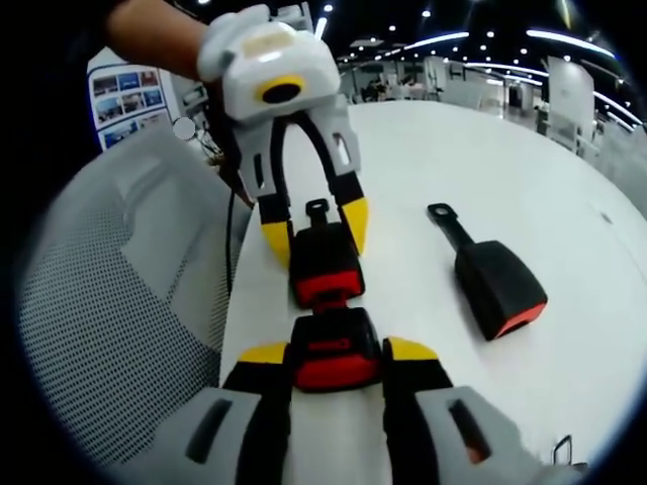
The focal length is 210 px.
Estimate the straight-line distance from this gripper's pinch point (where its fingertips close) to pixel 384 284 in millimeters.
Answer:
61

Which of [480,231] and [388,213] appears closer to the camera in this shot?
[480,231]

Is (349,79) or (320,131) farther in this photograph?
(349,79)

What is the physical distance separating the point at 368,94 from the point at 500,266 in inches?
255.53

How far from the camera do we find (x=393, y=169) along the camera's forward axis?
31.3cm

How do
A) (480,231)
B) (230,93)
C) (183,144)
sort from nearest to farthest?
(230,93)
(480,231)
(183,144)

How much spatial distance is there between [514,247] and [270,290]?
0.238 m

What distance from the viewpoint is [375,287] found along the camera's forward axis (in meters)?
0.159

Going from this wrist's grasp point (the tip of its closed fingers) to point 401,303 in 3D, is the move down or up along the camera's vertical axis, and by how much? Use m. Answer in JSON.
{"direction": "up", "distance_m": 0.022}

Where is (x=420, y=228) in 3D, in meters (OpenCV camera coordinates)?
(0.089, -0.019, 0.199)

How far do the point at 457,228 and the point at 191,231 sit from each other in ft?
0.878

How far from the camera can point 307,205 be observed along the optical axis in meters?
0.263

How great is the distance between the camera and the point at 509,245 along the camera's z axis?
0.158 m

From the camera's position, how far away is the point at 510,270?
0.108 m

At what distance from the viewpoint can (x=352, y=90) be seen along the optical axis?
491.0cm

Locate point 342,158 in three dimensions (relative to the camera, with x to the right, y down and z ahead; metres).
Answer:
(0.009, -0.068, 0.153)

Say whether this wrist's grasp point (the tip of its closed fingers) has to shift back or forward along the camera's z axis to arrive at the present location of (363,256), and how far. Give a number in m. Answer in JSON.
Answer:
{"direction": "forward", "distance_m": 0.060}

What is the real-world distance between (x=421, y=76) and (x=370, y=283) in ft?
20.594

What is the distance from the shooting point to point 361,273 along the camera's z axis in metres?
0.147

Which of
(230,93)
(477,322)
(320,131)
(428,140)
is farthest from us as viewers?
(428,140)

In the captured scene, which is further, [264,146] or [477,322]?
[264,146]

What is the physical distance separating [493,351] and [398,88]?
19.934 feet

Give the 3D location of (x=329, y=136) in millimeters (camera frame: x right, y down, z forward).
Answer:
(-1, -84, 146)

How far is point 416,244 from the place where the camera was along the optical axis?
185 millimetres

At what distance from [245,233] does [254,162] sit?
141 mm

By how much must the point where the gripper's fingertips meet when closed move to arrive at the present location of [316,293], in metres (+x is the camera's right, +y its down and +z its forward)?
(-0.013, -0.031, 0.016)

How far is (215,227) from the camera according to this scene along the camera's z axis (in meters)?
0.226
